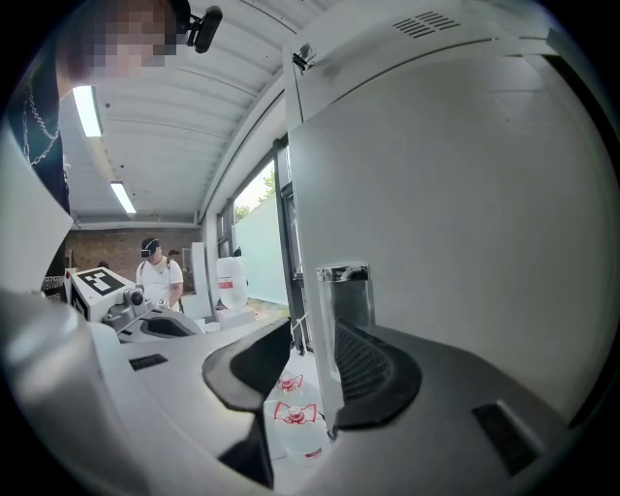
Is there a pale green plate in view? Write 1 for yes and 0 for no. 0
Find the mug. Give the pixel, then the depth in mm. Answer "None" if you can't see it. None
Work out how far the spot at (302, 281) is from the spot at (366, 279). about 1148 millimeters
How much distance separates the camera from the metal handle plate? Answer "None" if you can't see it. about 119 millimeters
